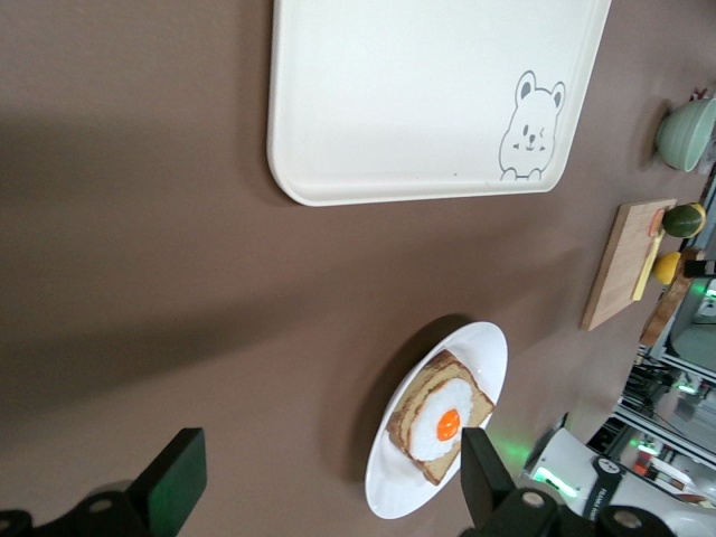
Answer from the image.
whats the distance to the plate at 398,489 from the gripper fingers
From the end effector fingertips to the plate at 398,489 it is 34 cm.
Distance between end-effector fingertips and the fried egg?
Straight-line range from the fingertips to the fried egg: 30 cm.
